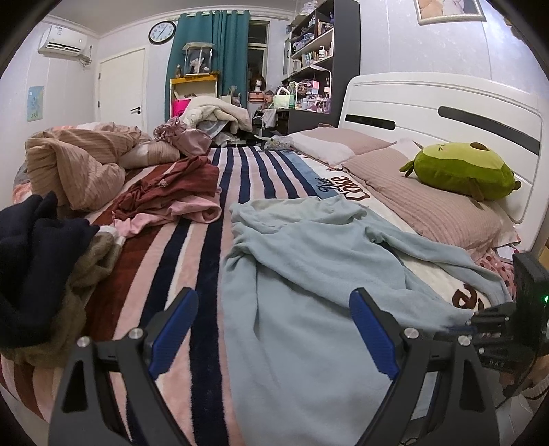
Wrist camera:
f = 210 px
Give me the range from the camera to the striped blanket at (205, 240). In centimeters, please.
about 38.0cm
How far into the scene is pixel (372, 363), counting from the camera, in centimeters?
about 17.7cm
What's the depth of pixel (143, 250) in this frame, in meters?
about 0.327m
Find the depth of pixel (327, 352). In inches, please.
about 7.7in
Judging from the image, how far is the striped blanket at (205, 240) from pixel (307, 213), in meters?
about 0.226m
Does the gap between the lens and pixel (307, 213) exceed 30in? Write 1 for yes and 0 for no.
0
